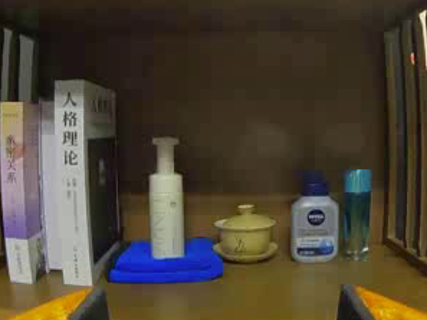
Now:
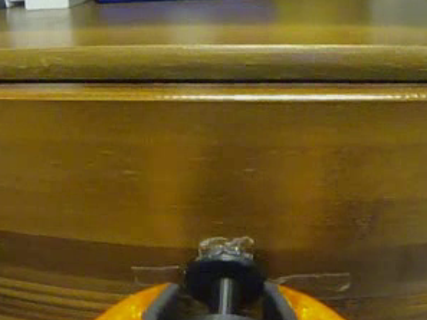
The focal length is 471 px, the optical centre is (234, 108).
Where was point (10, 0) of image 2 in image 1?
[49, 269]
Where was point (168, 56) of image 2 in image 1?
out of view
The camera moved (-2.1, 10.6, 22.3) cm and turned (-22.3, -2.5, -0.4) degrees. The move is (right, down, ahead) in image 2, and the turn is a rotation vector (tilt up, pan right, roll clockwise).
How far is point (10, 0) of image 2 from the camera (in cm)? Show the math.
Match in image 1: (49, 269)
Lens distortion: too large to triangulate
Estimated depth: about 33.1 cm
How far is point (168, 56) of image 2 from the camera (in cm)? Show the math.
Match in image 1: out of view, so can't triangulate
Estimated depth: about 14.2 cm
